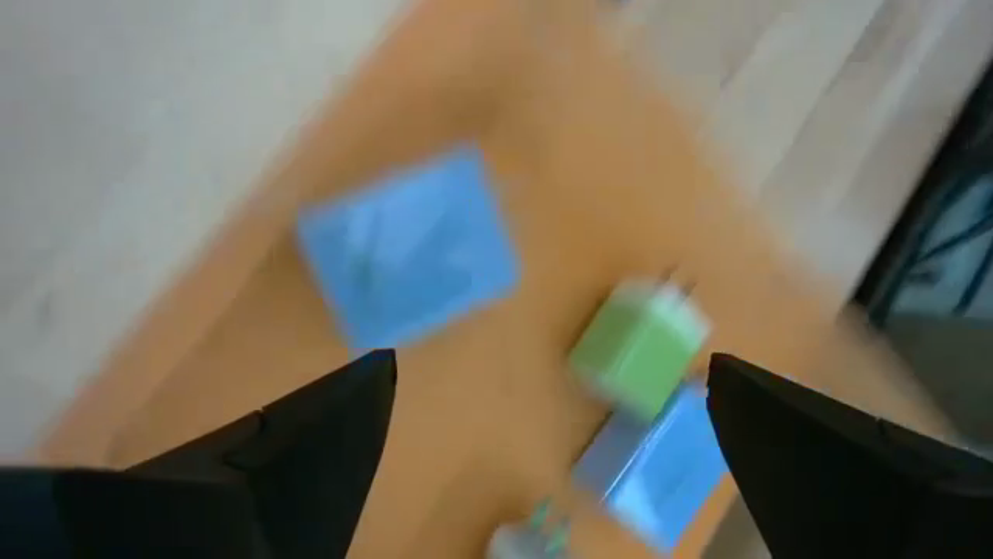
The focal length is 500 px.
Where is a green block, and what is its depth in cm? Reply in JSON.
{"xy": [646, 333], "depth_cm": 18.1}
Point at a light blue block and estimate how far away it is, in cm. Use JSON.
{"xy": [408, 250], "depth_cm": 14.5}
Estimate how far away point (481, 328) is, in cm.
19.0
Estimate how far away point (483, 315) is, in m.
0.190
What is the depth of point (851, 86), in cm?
26.7
